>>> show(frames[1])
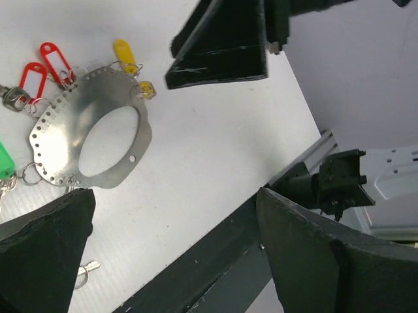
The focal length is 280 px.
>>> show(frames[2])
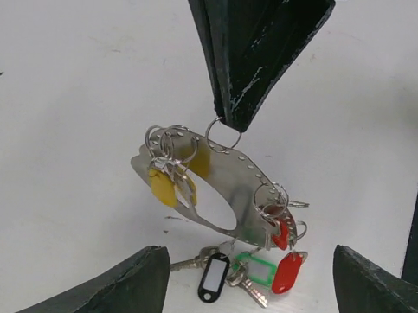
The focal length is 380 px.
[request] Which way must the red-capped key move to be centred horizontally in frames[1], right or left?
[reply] Right
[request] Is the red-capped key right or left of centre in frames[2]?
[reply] Right
